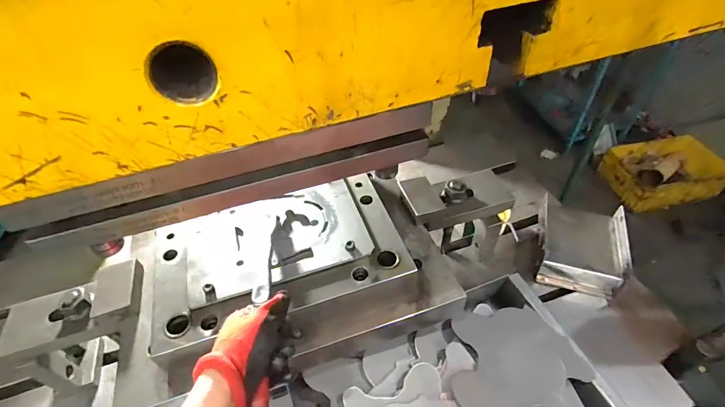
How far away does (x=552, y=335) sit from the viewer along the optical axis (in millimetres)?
542

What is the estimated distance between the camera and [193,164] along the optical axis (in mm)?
283

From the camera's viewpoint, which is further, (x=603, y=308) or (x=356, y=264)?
(x=603, y=308)

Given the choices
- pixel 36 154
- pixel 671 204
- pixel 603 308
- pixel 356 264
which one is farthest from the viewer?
pixel 671 204

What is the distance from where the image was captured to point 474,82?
196 millimetres

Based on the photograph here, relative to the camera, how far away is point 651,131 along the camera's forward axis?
7.674 feet

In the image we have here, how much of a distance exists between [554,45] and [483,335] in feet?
1.53

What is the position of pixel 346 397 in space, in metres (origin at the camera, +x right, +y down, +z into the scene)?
(-0.022, 0.259, 0.511)

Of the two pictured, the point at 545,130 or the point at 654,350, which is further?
the point at 545,130

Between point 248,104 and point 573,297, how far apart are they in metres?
0.70

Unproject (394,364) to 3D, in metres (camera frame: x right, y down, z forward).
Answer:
(0.046, 0.232, 0.552)

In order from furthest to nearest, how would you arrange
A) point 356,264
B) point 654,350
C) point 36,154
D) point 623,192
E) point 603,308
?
point 623,192 > point 603,308 > point 654,350 > point 356,264 > point 36,154

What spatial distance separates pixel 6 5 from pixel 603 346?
0.79 metres

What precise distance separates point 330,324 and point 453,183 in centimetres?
29.8

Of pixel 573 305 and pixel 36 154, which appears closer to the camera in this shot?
pixel 36 154

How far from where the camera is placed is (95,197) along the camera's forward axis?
27.0cm

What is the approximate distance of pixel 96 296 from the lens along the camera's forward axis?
1.697ft

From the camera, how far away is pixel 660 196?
6.591 feet

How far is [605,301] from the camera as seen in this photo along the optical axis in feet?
2.14

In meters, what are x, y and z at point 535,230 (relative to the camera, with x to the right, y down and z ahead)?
(0.345, 0.054, 0.763)

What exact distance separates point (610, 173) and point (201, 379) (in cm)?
257.5

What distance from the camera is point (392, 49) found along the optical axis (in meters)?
0.17

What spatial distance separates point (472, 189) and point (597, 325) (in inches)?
12.19
